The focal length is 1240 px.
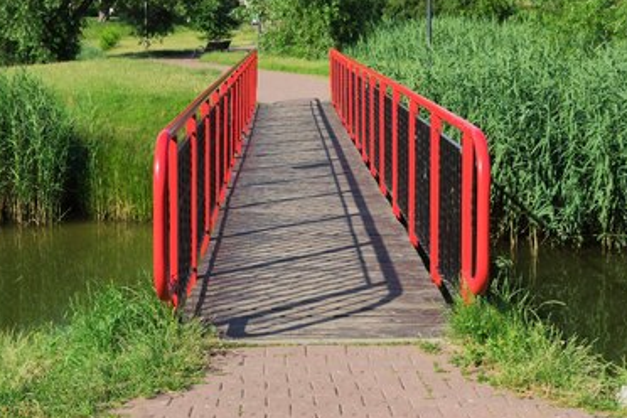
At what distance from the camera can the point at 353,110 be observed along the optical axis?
61.5 ft

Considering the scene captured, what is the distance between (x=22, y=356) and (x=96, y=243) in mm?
8451

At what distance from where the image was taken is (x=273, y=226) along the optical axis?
11043 mm

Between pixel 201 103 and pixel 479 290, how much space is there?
4204mm

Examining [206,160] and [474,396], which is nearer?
[474,396]

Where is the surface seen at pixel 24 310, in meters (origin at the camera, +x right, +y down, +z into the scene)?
(-2.71, 0.96, 11.65)

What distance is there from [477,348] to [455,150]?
1713 millimetres

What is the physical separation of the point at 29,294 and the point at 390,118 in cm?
409

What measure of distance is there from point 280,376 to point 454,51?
525 inches

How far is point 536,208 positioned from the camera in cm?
1339

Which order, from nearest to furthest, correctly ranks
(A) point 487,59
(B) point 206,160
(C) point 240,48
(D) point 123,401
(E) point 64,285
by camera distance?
(D) point 123,401 < (B) point 206,160 < (E) point 64,285 < (A) point 487,59 < (C) point 240,48

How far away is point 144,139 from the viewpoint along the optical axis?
17623 millimetres

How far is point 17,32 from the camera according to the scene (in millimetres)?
36983

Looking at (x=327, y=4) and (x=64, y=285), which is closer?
(x=64, y=285)

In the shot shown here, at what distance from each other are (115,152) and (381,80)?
4608 mm

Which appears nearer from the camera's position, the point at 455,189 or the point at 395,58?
the point at 455,189

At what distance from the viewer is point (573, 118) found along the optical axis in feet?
44.0

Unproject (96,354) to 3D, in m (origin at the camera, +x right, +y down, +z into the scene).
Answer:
(-1.16, 0.78, 6.64)

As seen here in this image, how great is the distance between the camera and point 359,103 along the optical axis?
677 inches

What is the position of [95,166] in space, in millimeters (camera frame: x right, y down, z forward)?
(-2913, -572, 16651)

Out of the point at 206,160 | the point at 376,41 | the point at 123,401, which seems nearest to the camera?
the point at 123,401

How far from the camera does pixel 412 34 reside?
30.7 metres

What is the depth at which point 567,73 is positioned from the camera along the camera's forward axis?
574 inches
